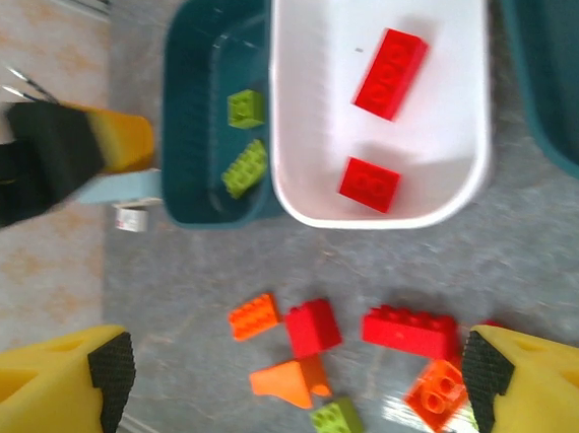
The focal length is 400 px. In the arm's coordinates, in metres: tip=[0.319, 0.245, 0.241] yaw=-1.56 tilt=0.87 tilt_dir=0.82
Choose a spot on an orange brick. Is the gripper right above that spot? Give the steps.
Orange brick: at (258, 314)
Going straight down, the gripper lands at: (515, 272)
Gap right in the image ≈ -0.234 m
Gap up in the image ≈ -0.055 m
Image right, in the arm's axes = (cos(yaw), sin(yaw)) = (cos(-1.56), sin(-1.56)) = (0.011, -1.000)
Image up, in the arm's axes = (-sin(yaw), cos(yaw)) = (1.000, 0.011)
Move = gap right × image right + gap up × image up = -0.234 × (0.011, -1.000) + (-0.055) × (1.000, 0.011) = (-0.058, 0.233) m
Goal = tip + move = (0.319, 0.245) + (-0.058, 0.233) = (0.261, 0.478) m
Distance to move = √((-0.058)² + 0.233²) = 0.240 m
Lined up (within 0.02 m)? 0.240 ≥ 0.02, so no
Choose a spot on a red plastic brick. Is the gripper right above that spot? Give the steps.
Red plastic brick: at (398, 60)
Going straight down, the gripper lands at: (515, 272)
Gap right in the image ≈ -0.065 m
Gap up in the image ≈ 0.157 m
Image right, in the arm's axes = (cos(yaw), sin(yaw)) = (cos(-1.56), sin(-1.56)) = (0.011, -1.000)
Image up, in the arm's axes = (-sin(yaw), cos(yaw)) = (1.000, 0.011)
Move = gap right × image right + gap up × image up = -0.065 × (0.011, -1.000) + 0.157 × (1.000, 0.011) = (0.156, 0.067) m
Goal = tip + move = (0.319, 0.245) + (0.156, 0.067) = (0.475, 0.312) m
Distance to move = √(0.156² + 0.067²) = 0.170 m
Lined up (within 0.02 m)? 0.170 ≥ 0.02, so no
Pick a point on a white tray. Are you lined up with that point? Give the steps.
White tray: at (335, 0)
Going straight down, the gripper lands at: (515, 272)
Gap right in the image ≈ -0.131 m
Gap up in the image ≈ 0.237 m
Image right, in the arm's axes = (cos(yaw), sin(yaw)) = (cos(-1.56), sin(-1.56)) = (0.011, -1.000)
Image up, in the arm's axes = (-sin(yaw), cos(yaw)) = (1.000, 0.011)
Move = gap right × image right + gap up × image up = -0.131 × (0.011, -1.000) + 0.237 × (1.000, 0.011) = (0.236, 0.134) m
Goal = tip + move = (0.319, 0.245) + (0.236, 0.134) = (0.555, 0.379) m
Distance to move = √(0.236² + 0.134²) = 0.271 m
Lined up (within 0.02 m)? 0.271 ≥ 0.02, so no
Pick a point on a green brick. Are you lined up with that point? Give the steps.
Green brick: at (245, 103)
Going straight down, the gripper lands at: (515, 272)
Gap right in the image ≈ -0.237 m
Gap up in the image ≈ 0.160 m
Image right, in the arm's axes = (cos(yaw), sin(yaw)) = (cos(-1.56), sin(-1.56)) = (0.011, -1.000)
Image up, in the arm's axes = (-sin(yaw), cos(yaw)) = (1.000, 0.011)
Move = gap right × image right + gap up × image up = -0.237 × (0.011, -1.000) + 0.160 × (1.000, 0.011) = (0.157, 0.239) m
Goal = tip + move = (0.319, 0.245) + (0.157, 0.239) = (0.476, 0.484) m
Distance to move = √(0.157² + 0.239²) = 0.286 m
Lined up (within 0.02 m)? 0.286 ≥ 0.02, so no
